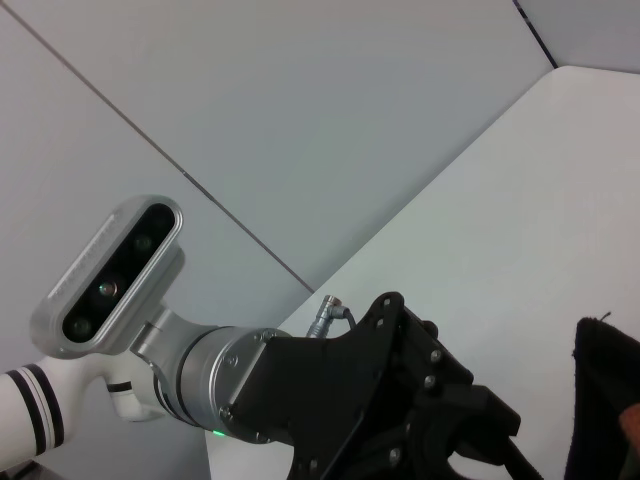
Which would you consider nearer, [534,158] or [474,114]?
[534,158]

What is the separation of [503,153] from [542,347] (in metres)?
0.28

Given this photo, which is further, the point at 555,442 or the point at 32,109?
the point at 32,109

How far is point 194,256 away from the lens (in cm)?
71.3

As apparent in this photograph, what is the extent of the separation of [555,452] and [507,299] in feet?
0.50

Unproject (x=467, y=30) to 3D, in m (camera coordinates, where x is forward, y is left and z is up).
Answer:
(0.707, -0.163, 0.244)

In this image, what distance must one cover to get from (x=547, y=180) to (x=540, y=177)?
0.040 feet

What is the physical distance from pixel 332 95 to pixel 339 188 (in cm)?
11.2

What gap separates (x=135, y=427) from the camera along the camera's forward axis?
786 millimetres

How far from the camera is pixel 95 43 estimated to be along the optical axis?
599mm

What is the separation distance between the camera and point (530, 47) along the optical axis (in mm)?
736

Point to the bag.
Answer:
(605, 401)

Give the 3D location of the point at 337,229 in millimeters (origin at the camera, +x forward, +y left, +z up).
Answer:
(754, -13, 15)

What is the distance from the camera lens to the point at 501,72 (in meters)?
0.74

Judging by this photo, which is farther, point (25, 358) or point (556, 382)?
point (25, 358)

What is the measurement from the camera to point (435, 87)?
72.4 centimetres

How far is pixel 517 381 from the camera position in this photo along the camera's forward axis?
0.47m

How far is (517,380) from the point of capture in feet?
1.53
